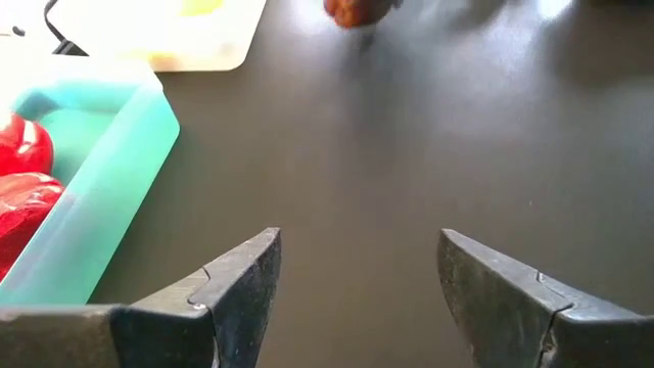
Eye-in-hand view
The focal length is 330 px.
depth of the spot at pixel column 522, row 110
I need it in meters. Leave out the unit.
0.271
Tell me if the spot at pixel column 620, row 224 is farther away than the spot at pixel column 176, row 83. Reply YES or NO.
NO
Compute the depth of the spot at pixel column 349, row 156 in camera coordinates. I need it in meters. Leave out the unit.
0.270
